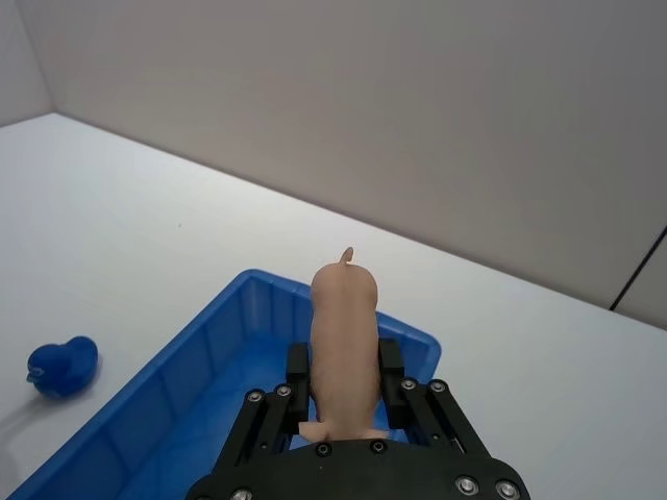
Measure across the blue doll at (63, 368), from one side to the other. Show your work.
Actual span ~ 4.4 cm
Edges: (57, 343), (70, 396)
Apparent span = sqrt((70 - 57)**2 + (396 - 343)**2) = 55 px
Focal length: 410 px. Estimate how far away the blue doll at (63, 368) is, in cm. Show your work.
Depth = focal length * actual span / apparent span = 410 * 4.4 / 55 = 32.8 cm
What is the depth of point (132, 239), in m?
0.49
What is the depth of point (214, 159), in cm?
63.2
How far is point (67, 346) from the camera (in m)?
0.33
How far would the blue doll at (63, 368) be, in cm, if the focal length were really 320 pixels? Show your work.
Depth = focal length * actual span / apparent span = 320 * 4.4 / 55 = 25.6 cm
